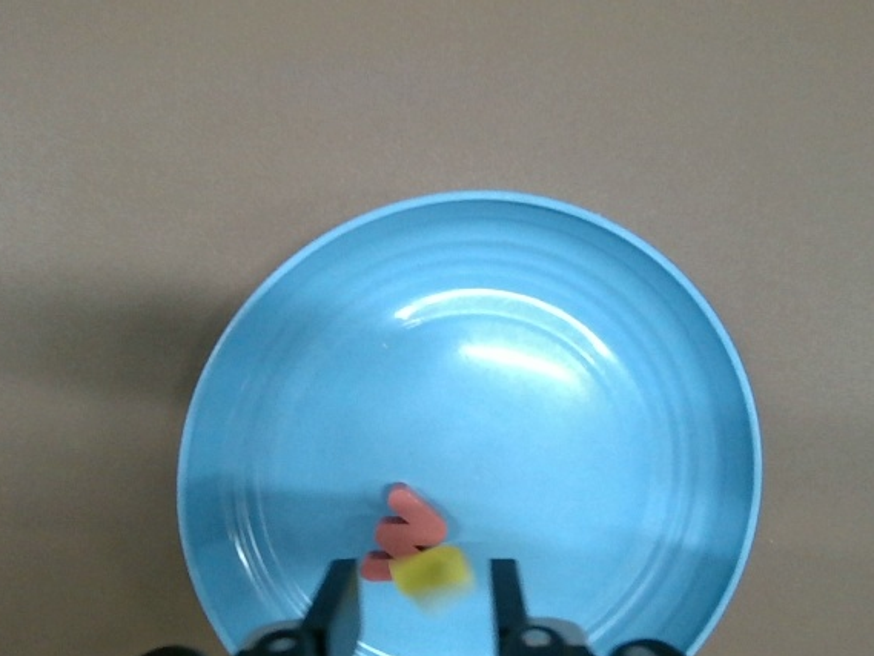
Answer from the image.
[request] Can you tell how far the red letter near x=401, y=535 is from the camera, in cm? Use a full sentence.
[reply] The distance between the lens and the red letter near x=401, y=535 is 20.9 centimeters.
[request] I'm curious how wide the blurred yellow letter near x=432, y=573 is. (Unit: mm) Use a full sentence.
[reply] The estimated width of the blurred yellow letter near x=432, y=573 is 27 millimeters.
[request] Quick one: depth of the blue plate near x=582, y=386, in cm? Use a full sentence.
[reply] The range from the camera to the blue plate near x=582, y=386 is 21.7 centimeters.
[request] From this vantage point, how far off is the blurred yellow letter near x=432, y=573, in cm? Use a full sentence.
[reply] The distance between the lens and the blurred yellow letter near x=432, y=573 is 21.1 centimeters.
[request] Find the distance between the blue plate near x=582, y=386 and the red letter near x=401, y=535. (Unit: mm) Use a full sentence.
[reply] A string stretched from the blue plate near x=582, y=386 to the red letter near x=401, y=535 would measure 84 millimeters.
